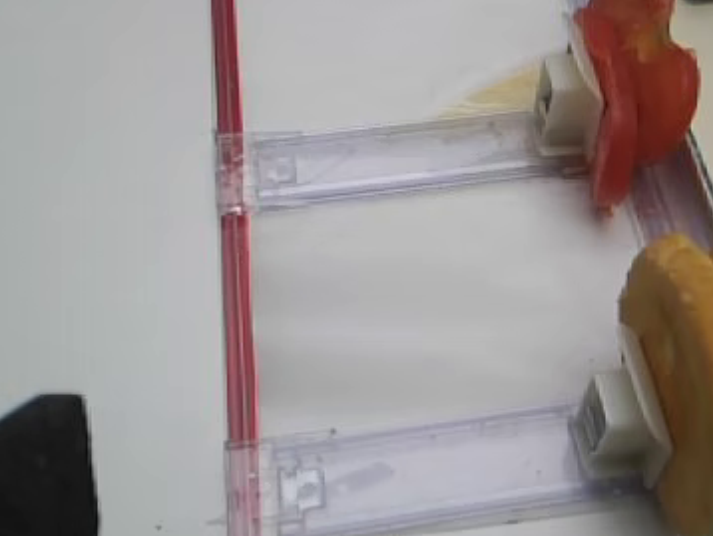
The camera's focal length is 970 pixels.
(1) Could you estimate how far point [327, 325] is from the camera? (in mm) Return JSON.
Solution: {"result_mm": 369}
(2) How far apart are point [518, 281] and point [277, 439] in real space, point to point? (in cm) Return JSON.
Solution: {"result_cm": 10.9}
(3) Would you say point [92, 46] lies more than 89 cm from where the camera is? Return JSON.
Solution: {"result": false}
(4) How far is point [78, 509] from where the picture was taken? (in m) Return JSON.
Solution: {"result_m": 0.107}
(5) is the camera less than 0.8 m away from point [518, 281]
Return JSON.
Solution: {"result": true}
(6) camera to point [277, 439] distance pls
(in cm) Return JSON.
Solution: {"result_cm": 34.7}
